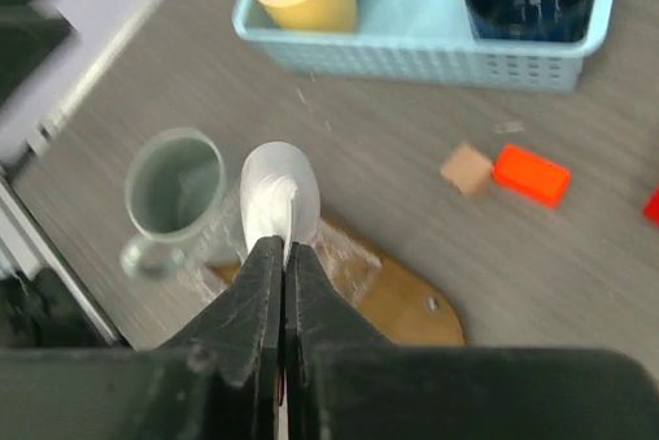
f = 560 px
Measured across, the tan block at 465,169 comes to 34 mm.
